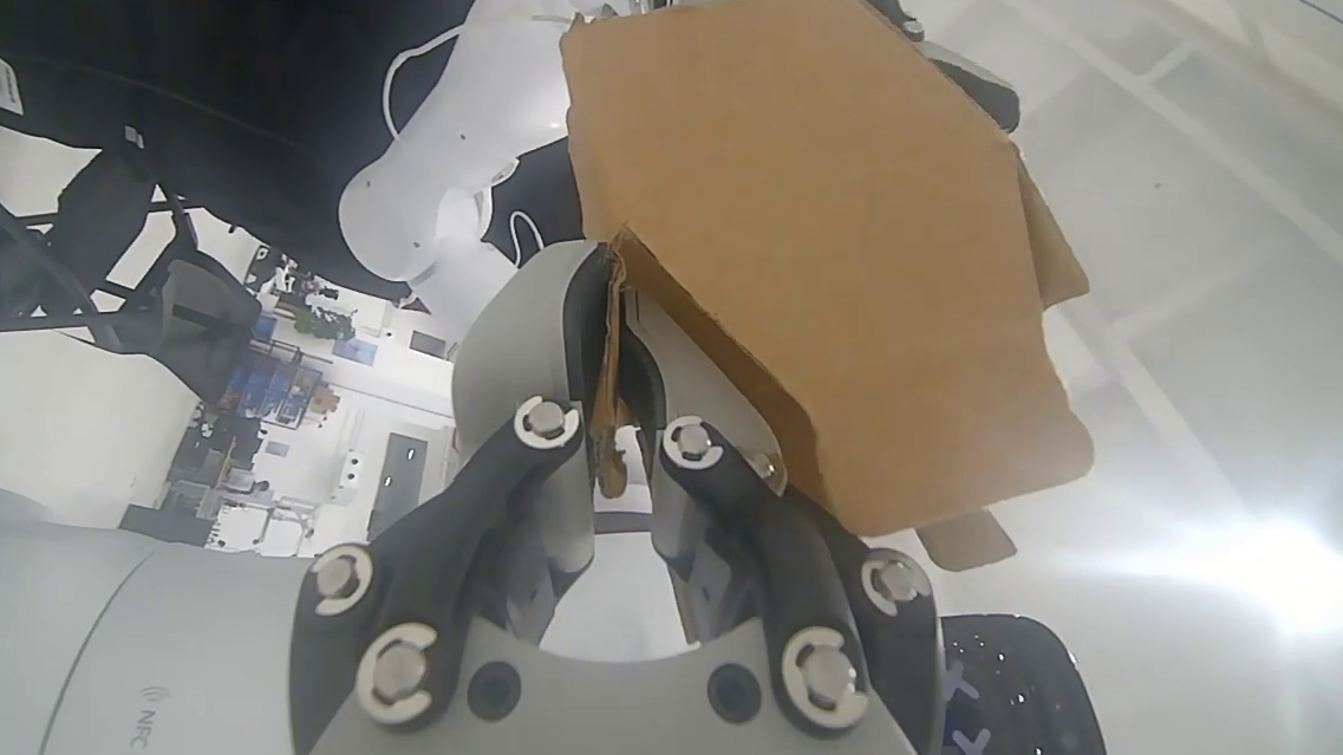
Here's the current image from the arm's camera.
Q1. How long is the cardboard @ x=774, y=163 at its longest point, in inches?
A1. 5.3 inches

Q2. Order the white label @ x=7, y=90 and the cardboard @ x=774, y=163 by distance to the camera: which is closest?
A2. the cardboard

